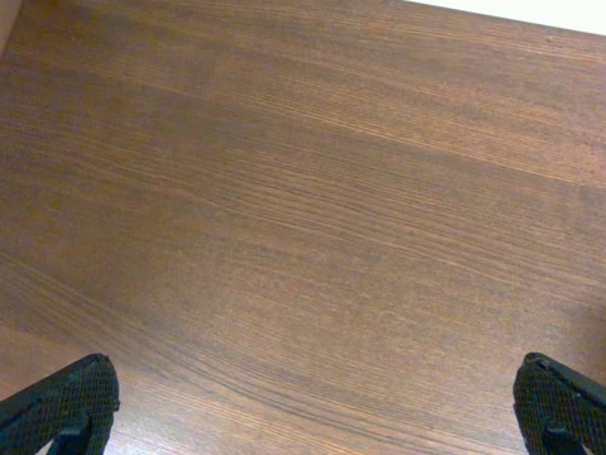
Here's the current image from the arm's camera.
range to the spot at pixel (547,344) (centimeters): 34.5
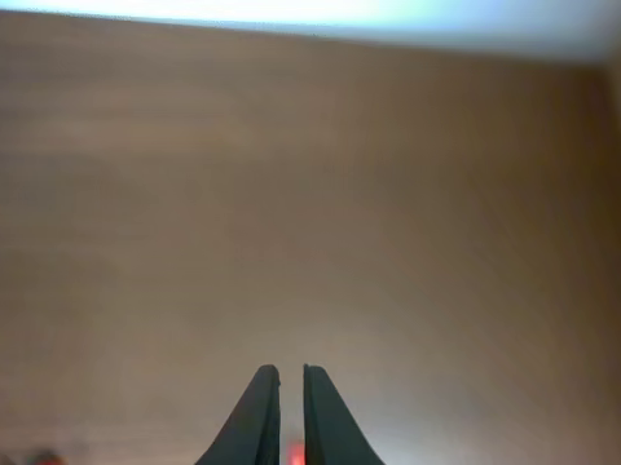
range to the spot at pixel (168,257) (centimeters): 37.4
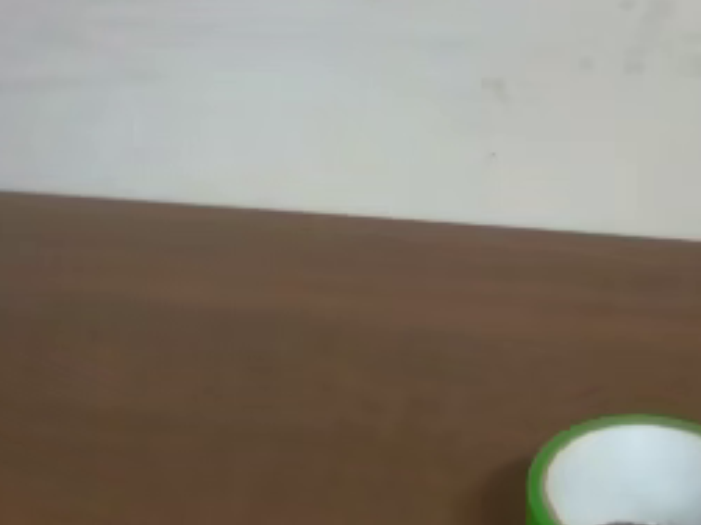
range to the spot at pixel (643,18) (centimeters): 55.3
